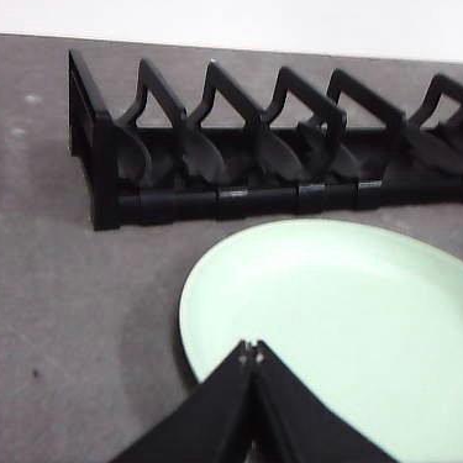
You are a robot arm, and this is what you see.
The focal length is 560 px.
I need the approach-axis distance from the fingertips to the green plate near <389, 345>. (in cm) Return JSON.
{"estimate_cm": 15.9}
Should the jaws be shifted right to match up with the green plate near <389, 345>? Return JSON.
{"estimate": true}
